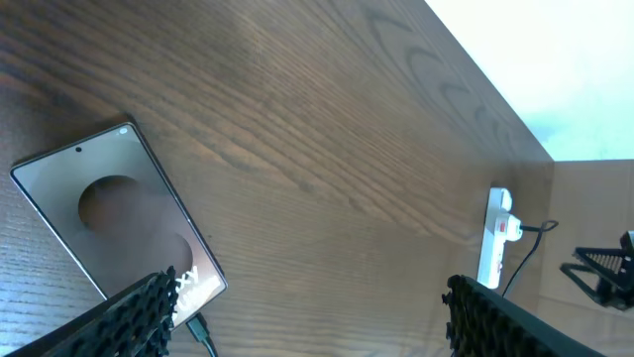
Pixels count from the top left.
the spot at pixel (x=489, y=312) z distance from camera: 0.073 m.
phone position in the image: (x=109, y=213)
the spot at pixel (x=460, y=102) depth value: 0.592 m.
